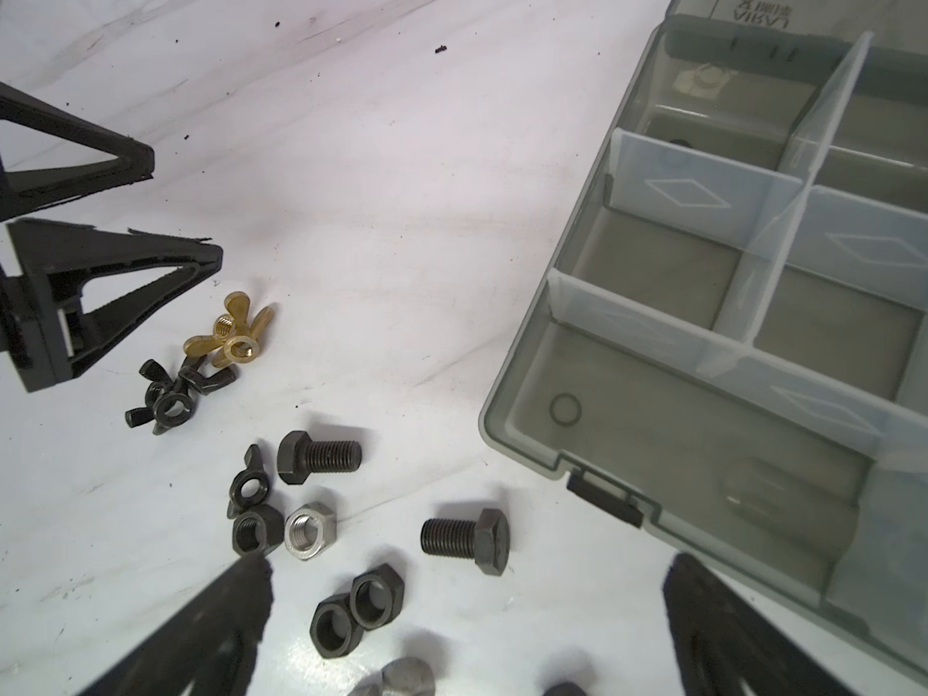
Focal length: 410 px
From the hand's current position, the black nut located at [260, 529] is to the left.
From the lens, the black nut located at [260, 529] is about 22.8 centimeters away.
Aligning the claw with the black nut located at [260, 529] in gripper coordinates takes 11.7 centimeters left and 9.7 centimeters down.
